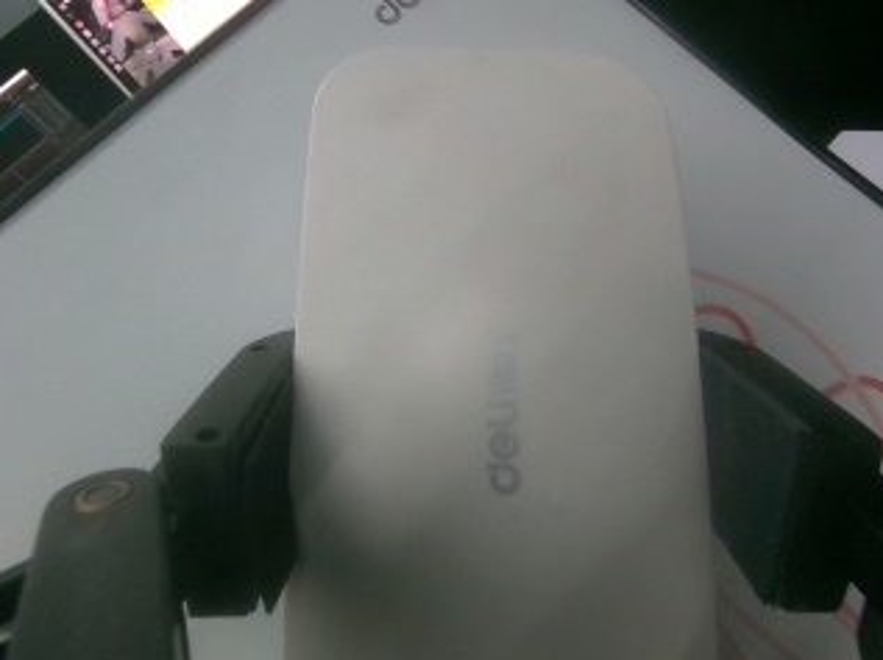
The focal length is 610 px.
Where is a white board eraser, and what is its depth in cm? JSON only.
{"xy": [497, 449], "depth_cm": 8.2}
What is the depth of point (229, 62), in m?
0.134
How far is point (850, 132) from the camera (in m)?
0.368
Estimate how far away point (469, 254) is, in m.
0.088
